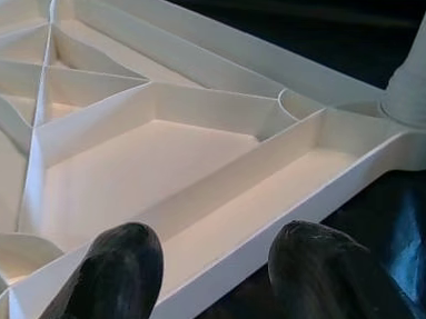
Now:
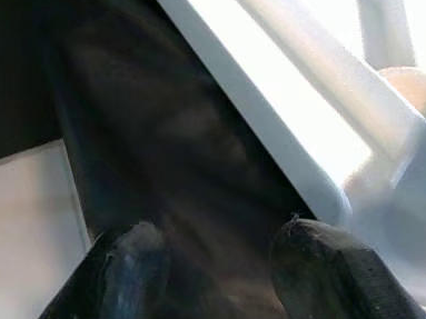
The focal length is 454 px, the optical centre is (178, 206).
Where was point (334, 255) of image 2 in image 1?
on the gripper
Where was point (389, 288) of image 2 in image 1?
on the gripper
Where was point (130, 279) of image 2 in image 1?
on the gripper
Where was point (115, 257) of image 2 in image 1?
on the gripper
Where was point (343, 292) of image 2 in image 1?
on the gripper
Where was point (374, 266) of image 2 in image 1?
on the gripper
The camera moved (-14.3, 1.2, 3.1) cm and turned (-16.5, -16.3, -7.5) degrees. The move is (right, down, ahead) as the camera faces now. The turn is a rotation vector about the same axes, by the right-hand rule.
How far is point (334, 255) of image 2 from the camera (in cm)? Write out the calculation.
In image 1: it moves with the camera, so can't triangulate
Estimated depth ≈ 7.7 cm
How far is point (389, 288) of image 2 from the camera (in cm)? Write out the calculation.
In image 1: it moves with the camera, so can't triangulate
Estimated depth ≈ 6.8 cm
